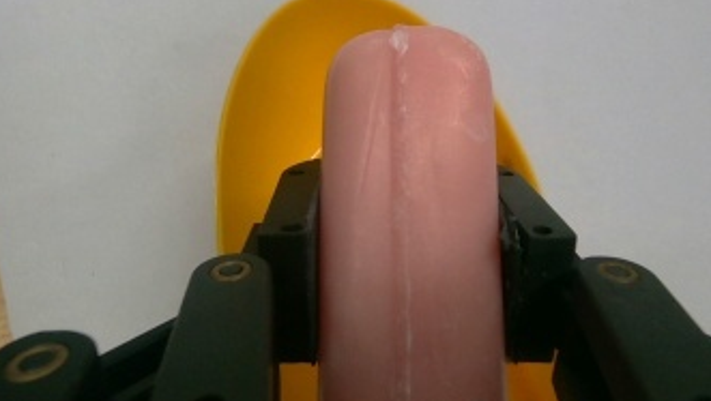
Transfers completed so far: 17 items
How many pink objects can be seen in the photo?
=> Just one
how far apart the yellow bowl at [245, 157] and the point at [572, 129]
Reply in plain English.
=> The distance of the yellow bowl at [245, 157] from the point at [572, 129] is about 120 millimetres.
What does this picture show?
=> A black gripper holds a long, rounded pink object above a yellow bowl on a pale surface.
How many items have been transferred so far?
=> 17 items
Is it the yellow bowl at [245, 157] or the point at [628, 54] that's farther from the camera? Reply in plain English.
=> Between the point at [628, 54] and the yellow bowl at [245, 157], the one that lies farther from the camera is the point at [628, 54].
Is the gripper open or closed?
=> It is closed around a pink object.
